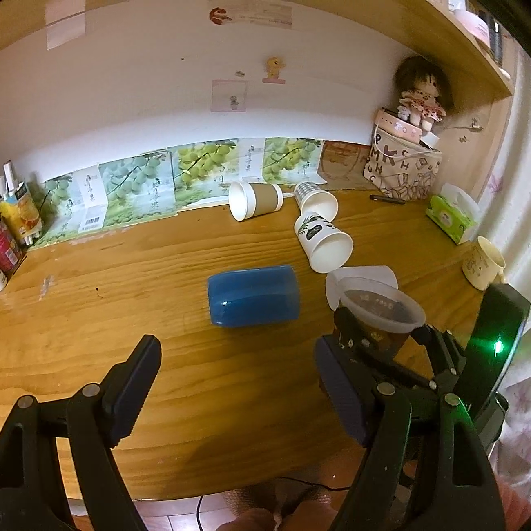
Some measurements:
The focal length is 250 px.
1. width of the blue cup at (253, 295)?
A) 11.6 centimeters
B) 6.4 centimeters
B
2. How far does the blue cup at (253, 295) extend at its longest?
A) 9.9 centimeters
B) 6.4 centimeters
C) 4.1 centimeters
A
3. Now determine: the wooden desk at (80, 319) or the checked paper cup at (314, 198), which is farther from the camera?
A) the checked paper cup
B) the wooden desk
A
4. The checked paper cup at (314, 198) from the brown-sleeved paper cup at (255, 200), distance?
A) 10.4 centimeters
B) 6.7 centimeters
C) 4.4 centimeters
A
5. Between the brown-sleeved paper cup at (255, 200) and the leaf-print paper cup at (322, 241), which is further from where the shot was taken?
A) the leaf-print paper cup
B) the brown-sleeved paper cup
B
